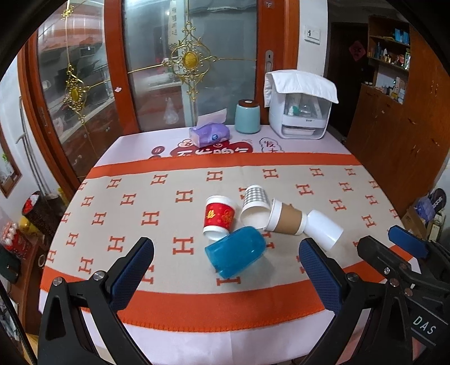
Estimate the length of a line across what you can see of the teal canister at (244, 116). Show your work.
Real size: about 10.5 cm
Edge pixels: (234, 116), (260, 116)
Apparent size = 260 - 234 = 26 px
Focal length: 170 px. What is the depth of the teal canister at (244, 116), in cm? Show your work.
Distance = focal length * real size / apparent size = 170 * 10.5 / 26 = 68.7 cm
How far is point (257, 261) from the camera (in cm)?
31.9
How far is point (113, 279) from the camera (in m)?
0.064
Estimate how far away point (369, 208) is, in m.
0.397
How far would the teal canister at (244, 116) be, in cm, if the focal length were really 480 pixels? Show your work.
Distance = focal length * real size / apparent size = 480 * 10.5 / 26 = 193.8 cm
